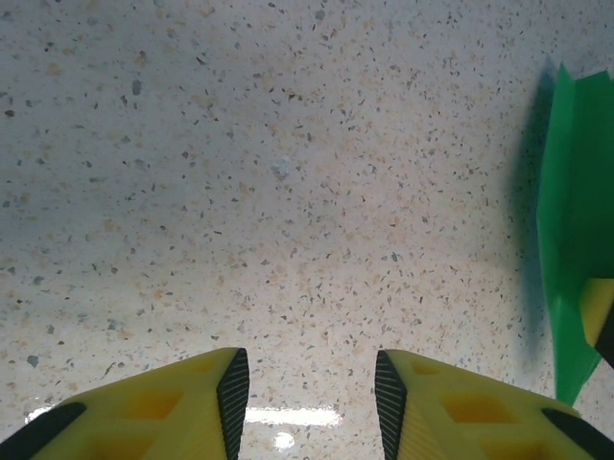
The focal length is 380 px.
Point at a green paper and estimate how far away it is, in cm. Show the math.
Position in the image: (577, 186)
Endpoints: (575, 80), (575, 398)
Span in the image = 398 - 80 = 318 px
Real span ~ 18.6 cm
Distance = focal length * real span / span in the image = 380 * 18.6 / 318 = 22.2 cm
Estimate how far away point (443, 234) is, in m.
0.200
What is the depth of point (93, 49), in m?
0.133
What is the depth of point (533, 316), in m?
0.233
